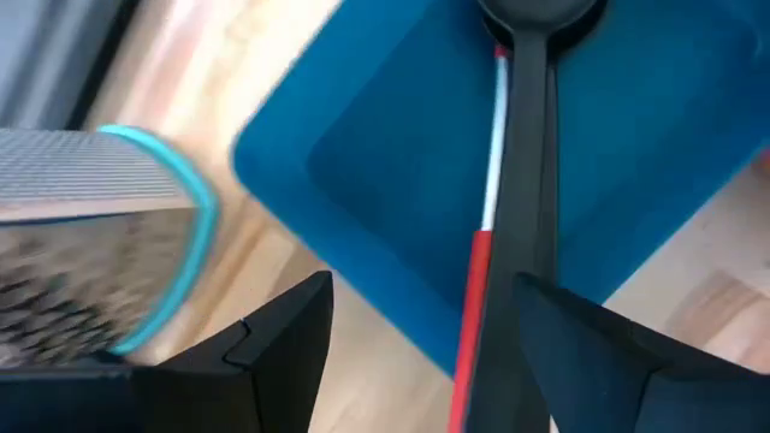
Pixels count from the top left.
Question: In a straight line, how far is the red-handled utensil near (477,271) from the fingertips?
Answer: 7.6 cm.

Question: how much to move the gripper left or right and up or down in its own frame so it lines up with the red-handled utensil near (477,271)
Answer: Right: 3.0 cm / down: 2.8 cm.

